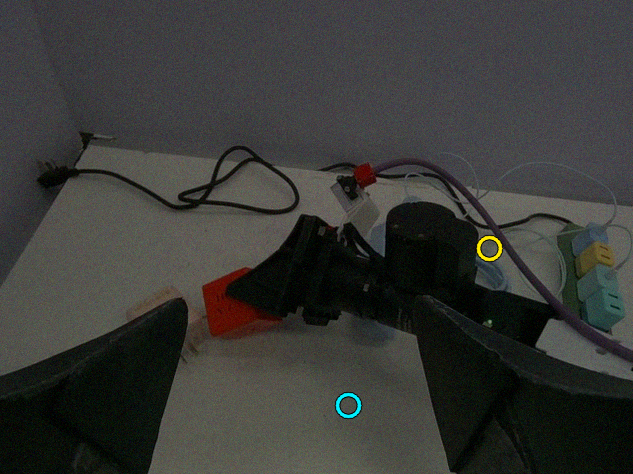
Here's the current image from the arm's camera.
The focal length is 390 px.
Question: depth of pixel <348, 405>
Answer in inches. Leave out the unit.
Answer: 16.5

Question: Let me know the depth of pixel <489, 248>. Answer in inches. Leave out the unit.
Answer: 24.1

